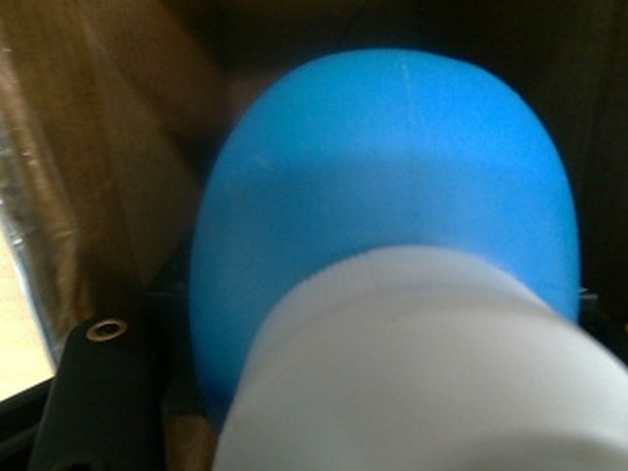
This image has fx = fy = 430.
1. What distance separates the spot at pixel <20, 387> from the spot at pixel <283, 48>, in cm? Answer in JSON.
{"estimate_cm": 28.2}
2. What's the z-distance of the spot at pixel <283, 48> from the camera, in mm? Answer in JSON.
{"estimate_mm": 207}
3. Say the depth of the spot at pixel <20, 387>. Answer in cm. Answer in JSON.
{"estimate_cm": 28.6}
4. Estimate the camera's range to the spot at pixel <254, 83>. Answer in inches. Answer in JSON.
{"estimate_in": 8.4}
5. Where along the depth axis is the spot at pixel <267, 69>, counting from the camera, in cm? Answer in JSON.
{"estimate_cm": 21.1}
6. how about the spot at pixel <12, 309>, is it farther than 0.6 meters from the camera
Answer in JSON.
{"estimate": false}
